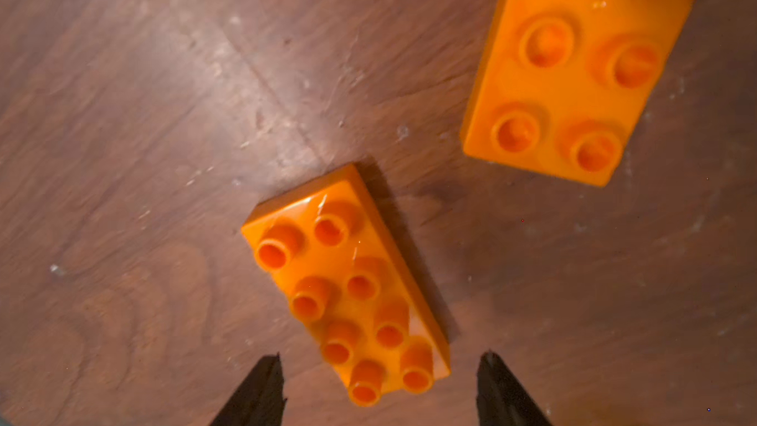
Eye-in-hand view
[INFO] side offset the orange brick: left by 0.4 in
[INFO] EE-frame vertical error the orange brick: up by 0.9 in
